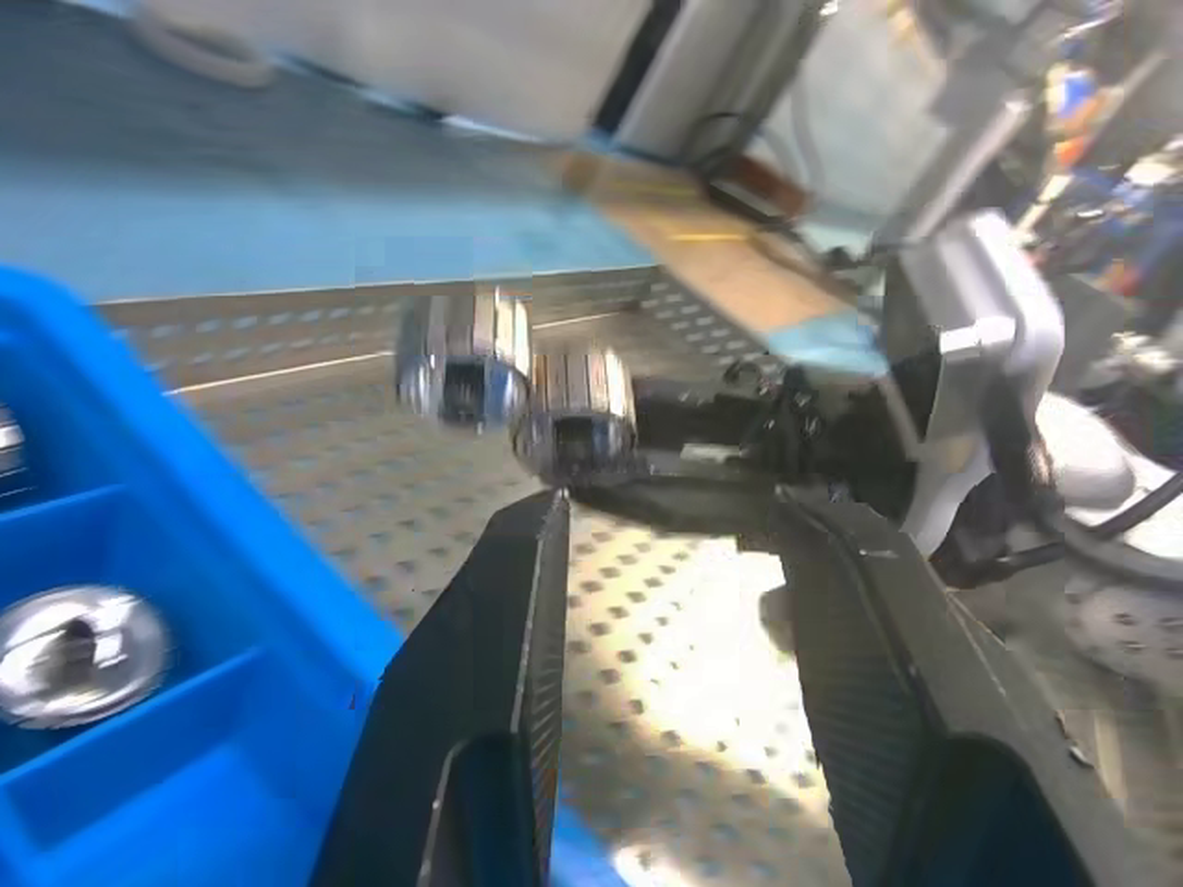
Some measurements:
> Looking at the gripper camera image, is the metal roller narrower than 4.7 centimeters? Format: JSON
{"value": true}
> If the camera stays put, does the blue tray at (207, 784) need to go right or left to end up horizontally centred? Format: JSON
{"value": "right"}
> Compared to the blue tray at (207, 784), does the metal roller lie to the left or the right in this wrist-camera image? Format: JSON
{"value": "right"}
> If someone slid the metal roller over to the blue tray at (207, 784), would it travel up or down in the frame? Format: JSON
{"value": "down"}
